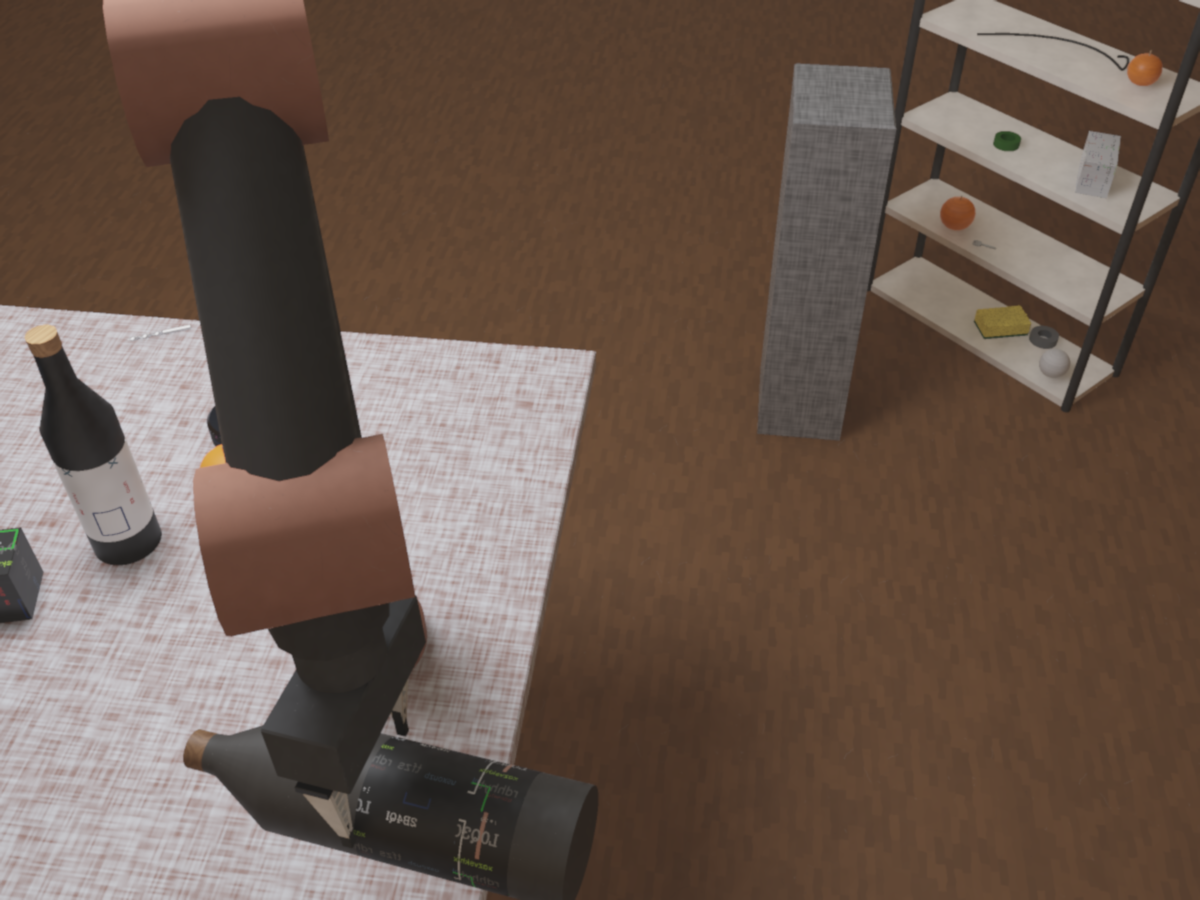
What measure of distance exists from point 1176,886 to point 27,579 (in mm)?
1709

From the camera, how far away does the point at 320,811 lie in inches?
31.22

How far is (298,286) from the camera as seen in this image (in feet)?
2.21

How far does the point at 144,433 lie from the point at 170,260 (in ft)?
5.75

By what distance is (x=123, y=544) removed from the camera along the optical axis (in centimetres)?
132.2

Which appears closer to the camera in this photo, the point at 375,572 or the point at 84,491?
the point at 375,572

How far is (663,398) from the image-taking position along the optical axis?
2694mm

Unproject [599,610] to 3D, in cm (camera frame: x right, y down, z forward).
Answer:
(-0.1, 30.4, 225.9)

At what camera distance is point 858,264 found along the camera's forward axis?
2.27 meters

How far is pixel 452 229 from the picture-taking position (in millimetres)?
3192

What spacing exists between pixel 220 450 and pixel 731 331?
5.547ft

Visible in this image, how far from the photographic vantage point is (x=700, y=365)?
9.110ft

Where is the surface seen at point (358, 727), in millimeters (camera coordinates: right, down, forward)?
(-152, 174, 749)

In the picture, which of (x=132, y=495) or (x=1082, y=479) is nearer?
(x=132, y=495)

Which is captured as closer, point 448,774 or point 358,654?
point 358,654

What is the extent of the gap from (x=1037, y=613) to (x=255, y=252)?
192.7cm

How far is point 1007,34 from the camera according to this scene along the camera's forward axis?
243.1cm
